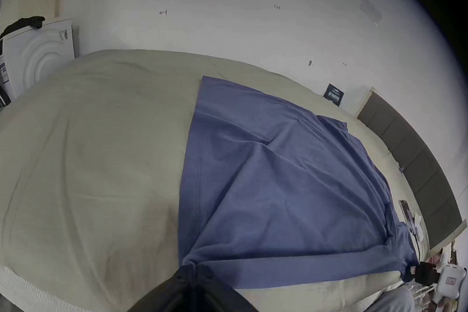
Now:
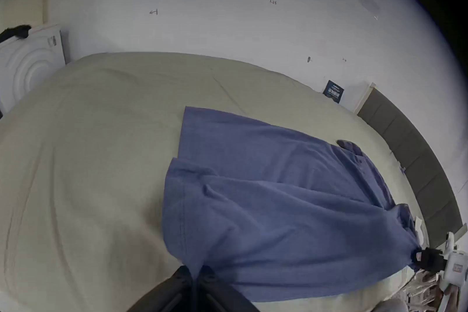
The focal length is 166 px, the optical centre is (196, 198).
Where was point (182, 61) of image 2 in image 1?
[188, 61]
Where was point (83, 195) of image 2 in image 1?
[97, 171]
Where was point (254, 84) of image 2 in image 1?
[257, 84]
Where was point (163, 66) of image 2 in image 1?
[171, 65]
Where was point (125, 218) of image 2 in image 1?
[139, 190]
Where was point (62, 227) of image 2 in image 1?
[73, 200]
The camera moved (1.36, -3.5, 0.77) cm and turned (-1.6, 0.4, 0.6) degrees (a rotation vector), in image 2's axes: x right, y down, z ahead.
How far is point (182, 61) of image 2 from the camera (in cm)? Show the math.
In image 1: (188, 61)
Lens distortion: too large to triangulate
Depth ≈ 54.3 cm
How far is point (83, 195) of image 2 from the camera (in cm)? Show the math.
In image 1: (97, 171)
Lens distortion: too large to triangulate
Depth ≈ 17.7 cm
